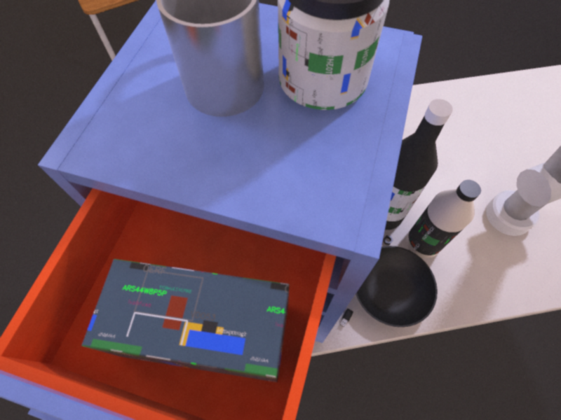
<question>How far back from the lens is the bowl at [399, 288] (mm)?</question>
<answer>~675 millimeters</answer>
<question>Estimate how far from the lens the bottle at [416, 162] is. I need it in mm.</question>
<answer>~548 millimeters</answer>
<question>how far away is point [380, 73] from the camera in this shot
I need it in mm.</question>
<answer>~344 millimeters</answer>
<question>how far apart the bottle at [416, 162] and the box at [191, 319]
I need it in mm.</question>
<answer>~411 millimeters</answer>
<question>the depth at the plug at [346, 317] (mm)?</question>
<answer>~645 millimeters</answer>
